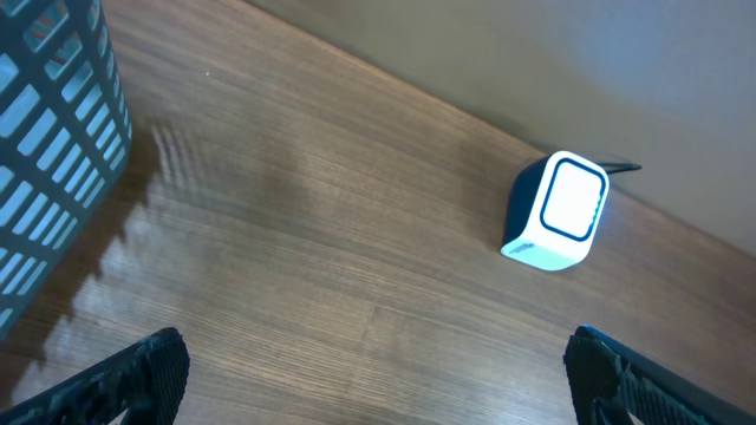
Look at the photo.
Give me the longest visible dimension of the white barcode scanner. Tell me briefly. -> Around 14.2 centimeters, longest side.
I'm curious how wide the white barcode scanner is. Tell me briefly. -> Something like 10.1 centimeters.
